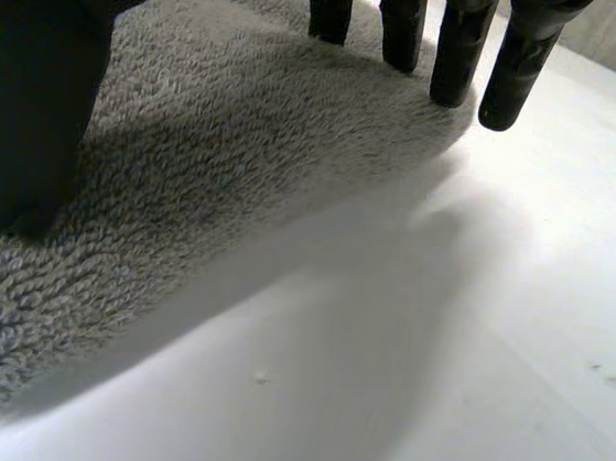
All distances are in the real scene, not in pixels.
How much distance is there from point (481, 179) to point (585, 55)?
0.477 metres

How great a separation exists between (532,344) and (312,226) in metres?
0.088

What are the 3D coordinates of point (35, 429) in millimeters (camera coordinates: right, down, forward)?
(-62, 45, 99)

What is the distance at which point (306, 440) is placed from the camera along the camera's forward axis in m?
0.108

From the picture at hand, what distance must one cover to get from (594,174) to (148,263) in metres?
0.271

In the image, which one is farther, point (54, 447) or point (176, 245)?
point (176, 245)

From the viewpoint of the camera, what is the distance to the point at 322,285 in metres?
0.146

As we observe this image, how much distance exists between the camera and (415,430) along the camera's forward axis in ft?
0.382

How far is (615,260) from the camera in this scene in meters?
0.202

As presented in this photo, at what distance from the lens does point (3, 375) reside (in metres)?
0.105

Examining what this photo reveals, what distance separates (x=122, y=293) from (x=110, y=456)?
0.137ft

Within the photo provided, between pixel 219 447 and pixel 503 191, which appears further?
pixel 503 191

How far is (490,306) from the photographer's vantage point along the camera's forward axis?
15.9 centimetres

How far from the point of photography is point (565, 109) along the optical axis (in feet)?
1.151

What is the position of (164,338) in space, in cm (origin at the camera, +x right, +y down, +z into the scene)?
(-3.9, 3.0, 12.0)

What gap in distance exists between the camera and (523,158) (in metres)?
0.258

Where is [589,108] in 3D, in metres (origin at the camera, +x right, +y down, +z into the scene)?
(0.246, -0.107, 0.371)

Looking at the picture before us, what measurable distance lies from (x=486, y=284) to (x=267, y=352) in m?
0.093

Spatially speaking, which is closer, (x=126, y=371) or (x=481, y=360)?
(x=126, y=371)

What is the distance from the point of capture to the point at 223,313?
13.0 centimetres

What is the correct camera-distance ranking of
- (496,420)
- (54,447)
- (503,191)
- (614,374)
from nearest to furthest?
(54,447), (496,420), (614,374), (503,191)

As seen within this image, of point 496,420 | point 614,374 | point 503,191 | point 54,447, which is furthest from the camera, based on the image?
point 503,191

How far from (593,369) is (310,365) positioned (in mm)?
102
